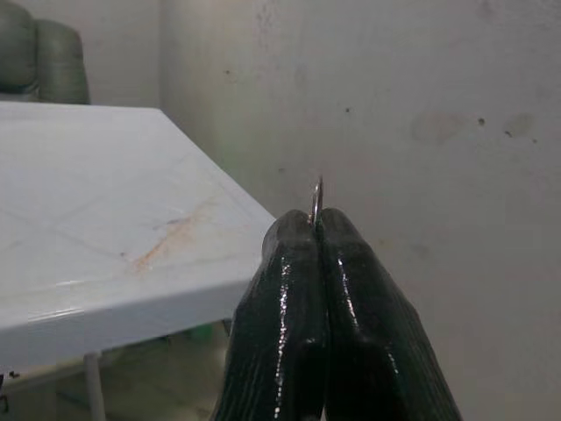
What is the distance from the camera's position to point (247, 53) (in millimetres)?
941

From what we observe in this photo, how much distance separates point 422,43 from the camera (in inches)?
19.24

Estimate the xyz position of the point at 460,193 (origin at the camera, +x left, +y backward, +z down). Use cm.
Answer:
(-23.3, -45.4, -1.8)

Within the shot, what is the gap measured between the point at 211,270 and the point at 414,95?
38.3 cm

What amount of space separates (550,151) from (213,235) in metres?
0.369

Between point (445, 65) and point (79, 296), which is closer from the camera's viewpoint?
point (79, 296)

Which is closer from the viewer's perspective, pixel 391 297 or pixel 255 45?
pixel 391 297

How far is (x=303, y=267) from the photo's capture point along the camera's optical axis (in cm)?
6.9

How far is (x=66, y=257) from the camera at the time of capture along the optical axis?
0.302m

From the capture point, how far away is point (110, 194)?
1.409 ft

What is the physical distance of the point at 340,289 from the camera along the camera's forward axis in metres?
0.065

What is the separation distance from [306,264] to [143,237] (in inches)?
12.34

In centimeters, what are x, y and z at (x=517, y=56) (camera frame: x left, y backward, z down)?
(-26.7, -39.5, -17.0)

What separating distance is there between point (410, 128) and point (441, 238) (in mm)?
162

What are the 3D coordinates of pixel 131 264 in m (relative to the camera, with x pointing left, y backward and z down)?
(0.128, -0.305, 0.049)

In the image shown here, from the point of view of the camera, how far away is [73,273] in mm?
285

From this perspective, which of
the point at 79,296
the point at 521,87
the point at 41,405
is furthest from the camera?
the point at 41,405

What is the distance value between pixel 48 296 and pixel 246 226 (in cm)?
19.4

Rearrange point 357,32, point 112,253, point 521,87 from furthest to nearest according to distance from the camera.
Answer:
point 357,32
point 521,87
point 112,253

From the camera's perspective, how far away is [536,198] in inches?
15.23

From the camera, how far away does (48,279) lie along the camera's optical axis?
0.900 ft

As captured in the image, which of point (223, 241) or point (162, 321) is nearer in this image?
point (162, 321)

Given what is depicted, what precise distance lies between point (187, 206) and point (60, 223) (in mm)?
131
